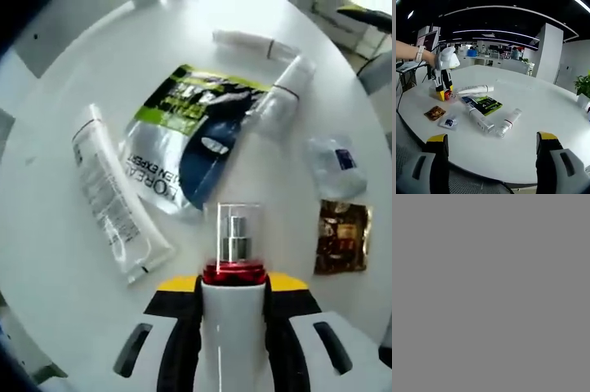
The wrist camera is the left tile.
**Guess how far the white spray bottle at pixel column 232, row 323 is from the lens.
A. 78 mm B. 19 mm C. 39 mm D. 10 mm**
A

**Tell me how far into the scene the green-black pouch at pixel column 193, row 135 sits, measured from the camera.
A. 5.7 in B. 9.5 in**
A

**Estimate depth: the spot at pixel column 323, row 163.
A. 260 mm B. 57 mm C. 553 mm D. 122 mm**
D

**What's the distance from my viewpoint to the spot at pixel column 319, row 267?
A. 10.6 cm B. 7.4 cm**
A

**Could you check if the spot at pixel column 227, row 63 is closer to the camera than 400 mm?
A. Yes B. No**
A

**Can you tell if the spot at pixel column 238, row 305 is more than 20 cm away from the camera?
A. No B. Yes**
A

